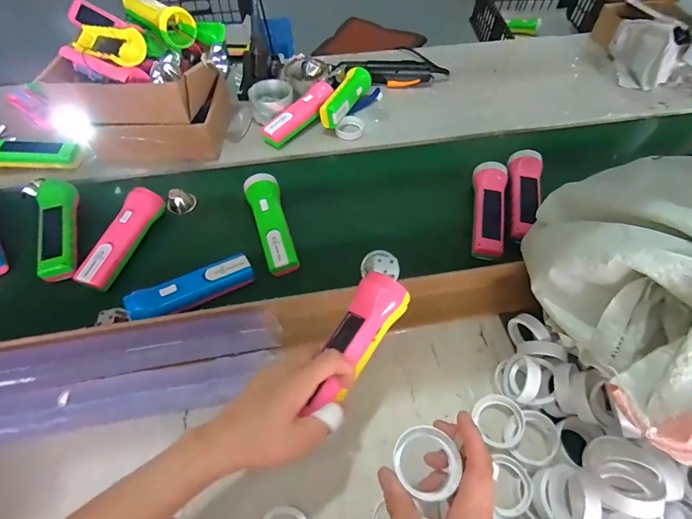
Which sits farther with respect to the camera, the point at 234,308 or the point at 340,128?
the point at 340,128

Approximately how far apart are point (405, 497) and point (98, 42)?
2.479ft

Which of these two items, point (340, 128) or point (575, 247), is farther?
point (340, 128)

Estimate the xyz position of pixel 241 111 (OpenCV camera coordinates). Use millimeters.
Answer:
(-205, -293, 749)

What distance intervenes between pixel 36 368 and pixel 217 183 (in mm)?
390

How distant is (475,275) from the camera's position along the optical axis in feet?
1.64

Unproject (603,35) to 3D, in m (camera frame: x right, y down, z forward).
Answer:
(0.629, -0.547, 0.926)

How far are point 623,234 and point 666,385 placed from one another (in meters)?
0.12

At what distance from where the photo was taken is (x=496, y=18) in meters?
1.31

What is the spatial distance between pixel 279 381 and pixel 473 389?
0.26m

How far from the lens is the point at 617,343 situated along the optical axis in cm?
31.6

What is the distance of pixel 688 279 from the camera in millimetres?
270

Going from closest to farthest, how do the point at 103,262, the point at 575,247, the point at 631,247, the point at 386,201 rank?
the point at 631,247
the point at 575,247
the point at 103,262
the point at 386,201

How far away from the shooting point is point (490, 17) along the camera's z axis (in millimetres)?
1351

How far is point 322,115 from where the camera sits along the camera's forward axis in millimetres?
687

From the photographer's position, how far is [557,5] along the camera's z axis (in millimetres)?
1506

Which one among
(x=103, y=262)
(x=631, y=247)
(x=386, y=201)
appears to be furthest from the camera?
(x=386, y=201)

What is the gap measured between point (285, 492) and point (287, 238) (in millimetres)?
311

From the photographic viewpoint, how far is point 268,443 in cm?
29.7

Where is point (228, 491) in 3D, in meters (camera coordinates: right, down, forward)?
(-0.120, 0.238, 0.389)

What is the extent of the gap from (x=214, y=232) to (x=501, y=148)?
56.8 cm

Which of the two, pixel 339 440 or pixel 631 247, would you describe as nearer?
pixel 631 247

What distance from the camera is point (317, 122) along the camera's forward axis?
2.345 ft
